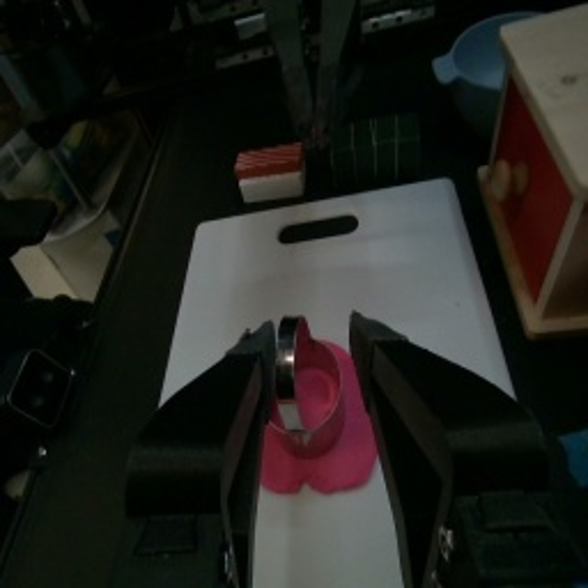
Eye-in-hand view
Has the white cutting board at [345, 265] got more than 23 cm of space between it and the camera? Yes
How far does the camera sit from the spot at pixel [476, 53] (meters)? 0.36
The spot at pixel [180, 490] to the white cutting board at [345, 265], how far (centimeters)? 27
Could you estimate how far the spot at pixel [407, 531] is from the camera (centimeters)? 10
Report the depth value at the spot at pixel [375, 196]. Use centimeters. 36
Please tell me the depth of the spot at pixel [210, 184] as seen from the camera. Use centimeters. 45
